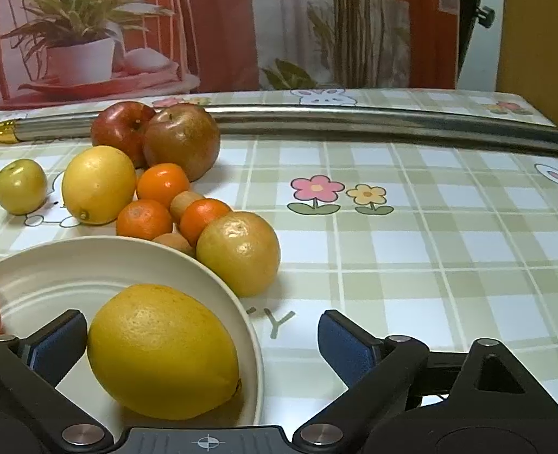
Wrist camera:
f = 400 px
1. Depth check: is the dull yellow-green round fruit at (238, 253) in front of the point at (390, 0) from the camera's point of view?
yep
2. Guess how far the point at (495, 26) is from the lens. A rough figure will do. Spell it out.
eighty-one centimetres
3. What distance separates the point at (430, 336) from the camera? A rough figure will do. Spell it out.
twenty centimetres
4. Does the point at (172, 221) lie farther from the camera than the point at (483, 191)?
nope
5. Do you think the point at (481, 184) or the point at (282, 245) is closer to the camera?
the point at (282, 245)
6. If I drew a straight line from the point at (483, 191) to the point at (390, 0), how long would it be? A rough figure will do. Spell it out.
forty-eight centimetres
